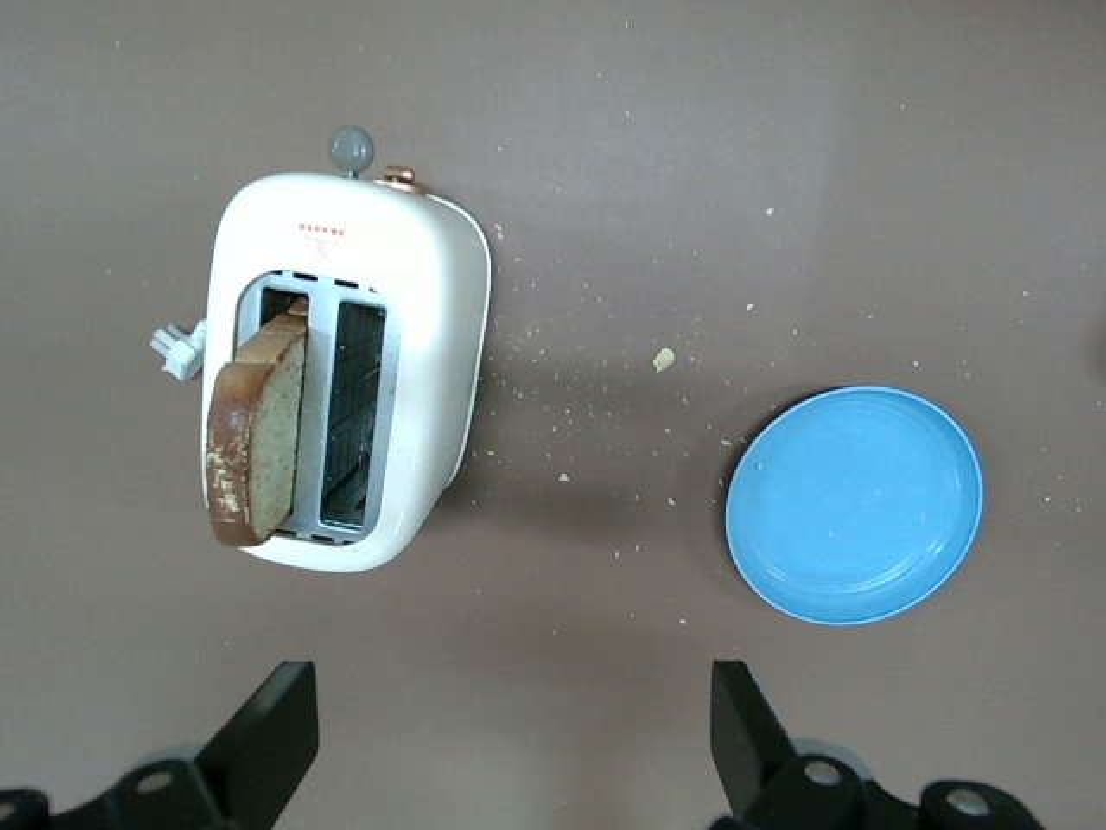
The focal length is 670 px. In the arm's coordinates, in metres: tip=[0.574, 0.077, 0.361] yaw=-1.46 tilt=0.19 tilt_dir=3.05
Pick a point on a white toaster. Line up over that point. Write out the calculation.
White toaster: pixel (424, 370)
Going straight down, the gripper lands at: (562, 373)
Gap right in the image ≈ -0.070 m
Gap up in the image ≈ 0.034 m
Image right, in the arm's axes = (cos(yaw), sin(yaw)) = (cos(-1.46), sin(-1.46)) = (0.111, -0.994)
Image up, in the arm's axes = (-sin(yaw), cos(yaw)) = (0.994, 0.111)
Move = gap right × image right + gap up × image up = -0.070 × (0.111, -0.994) + 0.034 × (0.994, 0.111) = (0.026, 0.073) m
Target = tip + move = (0.574, 0.077) + (0.026, 0.073) = (0.600, 0.150) m
Length of the move = √(0.026² + 0.073²) = 0.077 m
Lined up to begin with (within 0.02 m)? 0.077 ≥ 0.02, so no
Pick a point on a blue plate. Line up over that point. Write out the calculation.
Blue plate: pixel (856, 502)
Going straight down, the gripper lands at: (562, 373)
Gap right in the image ≈ 0.234 m
Gap up in the image ≈ -0.107 m
Image right, in the arm's axes = (cos(yaw), sin(yaw)) = (cos(-1.46), sin(-1.46)) = (0.111, -0.994)
Image up, in the arm's axes = (-sin(yaw), cos(yaw)) = (0.994, 0.111)
Move = gap right × image right + gap up × image up = 0.234 × (0.111, -0.994) + (-0.107) × (0.994, 0.111) = (-0.080, -0.244) m
Target = tip + move = (0.574, 0.077) + (-0.080, -0.244) = (0.494, -0.167) m
Length of the move = √((-0.080)² + (-0.244)²) = 0.257 m
Lined up to begin with (within 0.02 m)? 0.257 ≥ 0.02, so no
